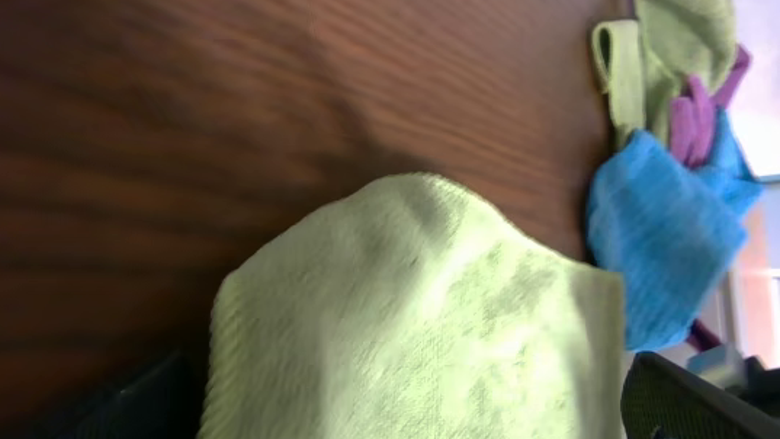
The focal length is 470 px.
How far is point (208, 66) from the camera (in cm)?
11.0
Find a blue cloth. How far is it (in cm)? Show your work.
Location: (665, 210)
Opposite edges: (643, 130), (704, 297)
Apparent span = sqrt((704 - 643)^2 + (297 - 130)^2) = 178 px
True span: about 13.5 cm
Depth = focal length * true span / apparent span = 470 * 13.5 / 178 = 35.6 cm
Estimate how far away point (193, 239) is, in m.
0.104
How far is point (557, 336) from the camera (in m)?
0.238
